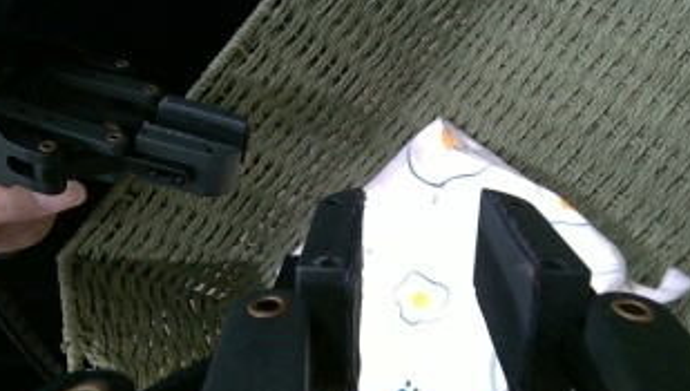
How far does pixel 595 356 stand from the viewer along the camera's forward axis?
62mm

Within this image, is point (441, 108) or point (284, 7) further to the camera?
point (441, 108)

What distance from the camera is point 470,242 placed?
0.766 ft

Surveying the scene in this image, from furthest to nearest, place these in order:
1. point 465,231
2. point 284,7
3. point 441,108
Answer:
1. point 441,108
2. point 284,7
3. point 465,231

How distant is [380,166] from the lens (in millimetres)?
318

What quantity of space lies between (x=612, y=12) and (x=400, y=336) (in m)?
0.21

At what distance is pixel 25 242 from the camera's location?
9.50 inches

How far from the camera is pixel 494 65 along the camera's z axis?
0.29 meters

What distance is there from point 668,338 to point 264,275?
1.027 feet

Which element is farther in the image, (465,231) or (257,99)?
(257,99)

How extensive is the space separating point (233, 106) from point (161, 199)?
72 millimetres

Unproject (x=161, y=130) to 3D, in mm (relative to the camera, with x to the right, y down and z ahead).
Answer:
(-75, -27, 204)

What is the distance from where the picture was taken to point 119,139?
194 millimetres

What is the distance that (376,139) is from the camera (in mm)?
332

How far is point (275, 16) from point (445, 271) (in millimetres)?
160

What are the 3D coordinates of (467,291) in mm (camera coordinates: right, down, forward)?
(59, 46, 229)

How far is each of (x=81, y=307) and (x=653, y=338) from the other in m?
0.28

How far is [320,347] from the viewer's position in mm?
75

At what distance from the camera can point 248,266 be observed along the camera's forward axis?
0.35 meters

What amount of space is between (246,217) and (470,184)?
0.16 metres

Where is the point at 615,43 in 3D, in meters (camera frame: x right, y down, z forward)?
(0.144, -0.081, 0.249)

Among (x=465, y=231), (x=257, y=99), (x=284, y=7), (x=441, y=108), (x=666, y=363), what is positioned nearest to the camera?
(x=666, y=363)

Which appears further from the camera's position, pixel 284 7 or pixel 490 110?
pixel 490 110
